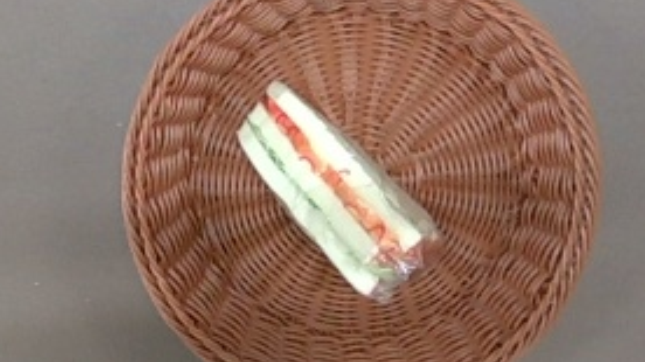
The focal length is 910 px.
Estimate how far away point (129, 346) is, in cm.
62.6
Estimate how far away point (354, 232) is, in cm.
50.1
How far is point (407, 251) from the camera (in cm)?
49.2
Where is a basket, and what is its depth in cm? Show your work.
Location: (491, 99)
Edge pixels: (125, 181), (597, 181)
Size in pixels = 597 - 125 = 472 px
Physical size ≈ 28.9 cm
Depth = focal length · physical size / size in pixels = 910 · 28.9 / 472 = 55.7 cm
